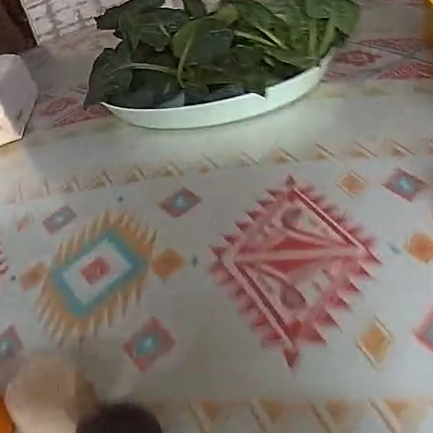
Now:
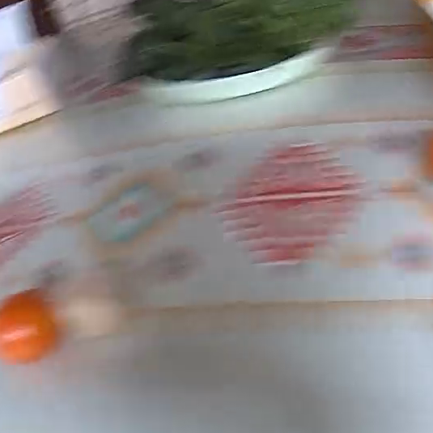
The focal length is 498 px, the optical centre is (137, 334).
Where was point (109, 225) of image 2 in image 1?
[74, 286]
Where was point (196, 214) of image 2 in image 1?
[177, 275]
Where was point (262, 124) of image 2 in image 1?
[253, 158]
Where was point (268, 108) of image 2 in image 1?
[259, 138]
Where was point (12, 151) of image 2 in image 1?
out of view
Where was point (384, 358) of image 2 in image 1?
out of view
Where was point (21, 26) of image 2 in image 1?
out of view
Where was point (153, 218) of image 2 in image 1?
[125, 280]
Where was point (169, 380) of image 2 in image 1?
out of view
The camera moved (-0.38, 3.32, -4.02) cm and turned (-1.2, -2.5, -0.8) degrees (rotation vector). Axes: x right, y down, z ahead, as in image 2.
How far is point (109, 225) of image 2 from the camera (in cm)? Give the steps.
In image 1: (74, 286)
Lens distortion: small
With the camera's turn undone = (74, 286) rotated by (1.2, 2.5, 0.8) degrees = (97, 275)
Disparity in y = 275 - 225 = 50 px
Pixels from centre = 275 - 334 = -59 px
Depth = (focal length × move down - pixels from centre × move ahead) / disparity = (498 × 3.32 - (-59) × (-4.02)) / 50 = (1653.36 - 237.18) / 50 = 1416.18 / 50 = 28.3 cm
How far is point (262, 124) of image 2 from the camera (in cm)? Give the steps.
In image 1: (253, 158)
Lens distortion: too large to triangulate
Depth ≈ 28.9 cm
